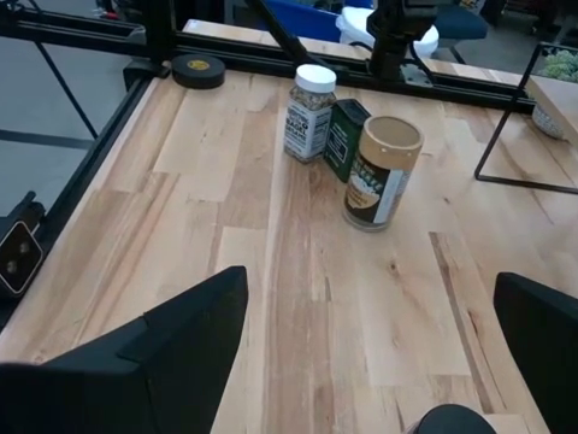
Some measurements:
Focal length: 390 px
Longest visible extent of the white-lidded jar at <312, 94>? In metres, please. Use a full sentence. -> Taking its longest dimension, the white-lidded jar at <312, 94> measures about 0.113 m.
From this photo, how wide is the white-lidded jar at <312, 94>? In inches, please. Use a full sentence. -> The breadth of the white-lidded jar at <312, 94> is about 1.9 in.
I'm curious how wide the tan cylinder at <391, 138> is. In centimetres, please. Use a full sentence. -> From the image, the width of the tan cylinder at <391, 138> is estimated at 5.4 cm.
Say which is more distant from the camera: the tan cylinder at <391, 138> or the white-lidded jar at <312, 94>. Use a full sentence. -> Of the tan cylinder at <391, 138> and the white-lidded jar at <312, 94>, the camera is farther from the white-lidded jar.
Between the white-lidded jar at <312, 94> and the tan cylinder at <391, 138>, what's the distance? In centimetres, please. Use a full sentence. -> As the crow flies, the white-lidded jar at <312, 94> to the tan cylinder at <391, 138> is 11.5 cm.
